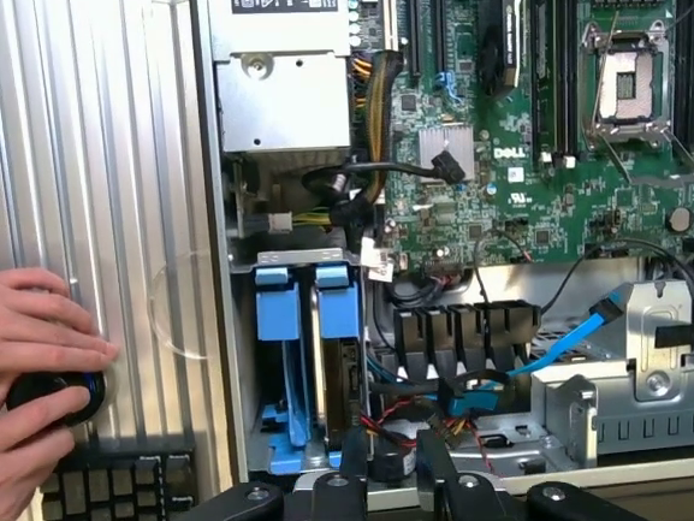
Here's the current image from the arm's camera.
**Pick the farther one: the power supply at pixel (279, 92) or the motherboard at pixel (539, 177).
(a) the power supply
(b) the motherboard**
(b)

**Is pixel (45, 363) located more distant from the camera compared to pixel (200, 9)?
(a) Yes
(b) No**
(a)

**What is the true 3D distance from the open computer case at pixel (219, 212) to the power supply at pixel (279, 92)?
(a) 6.5 cm
(b) 9.8 cm**
(a)

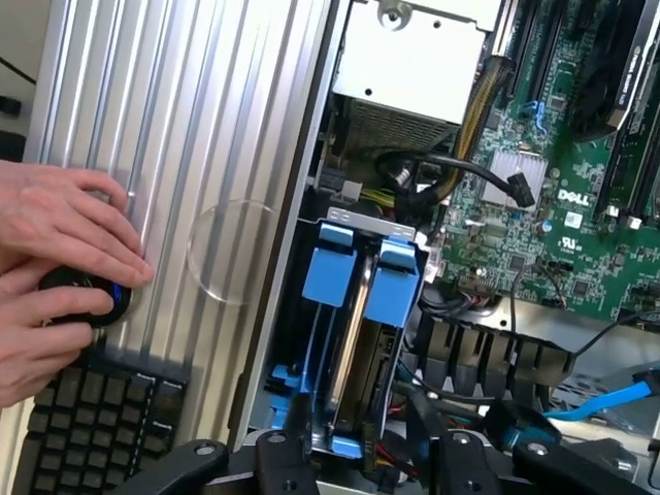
**Pick the farther one: the disk at pixel (397, 284) or pixel (319, 191).
(a) the disk at pixel (397, 284)
(b) pixel (319, 191)**
(b)

**Is the drive cage at pixel (310, 340) located more distant from the camera compared to pixel (468, 245)?
(a) No
(b) Yes**
(a)

**What is the true 3D distance from the disk at pixel (397, 284) to pixel (468, 245)?
(a) 16.6 cm
(b) 9.7 cm**
(a)

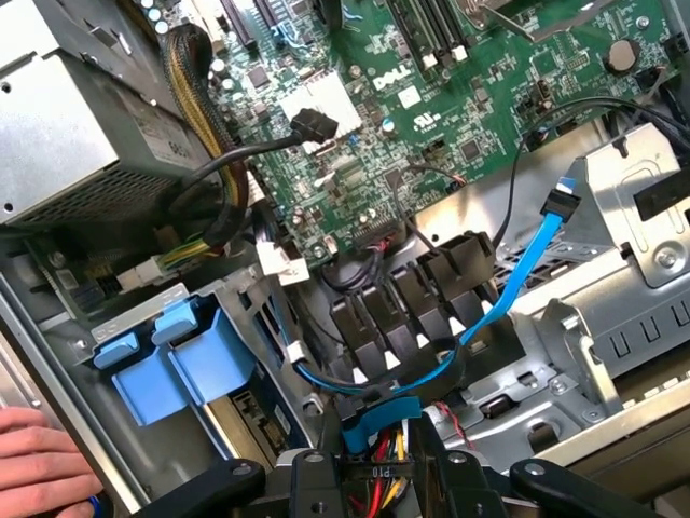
**Pick the farther one: pixel (125, 49) or pixel (254, 342).
(a) pixel (254, 342)
(b) pixel (125, 49)**
(b)

**Is pixel (621, 147) located more distant from the camera compared to pixel (66, 89)?
(a) Yes
(b) No**
(a)

**What is the true 3D distance from pixel (125, 49) to pixel (254, 342)?
(a) 25.4 cm
(b) 18.1 cm**
(b)

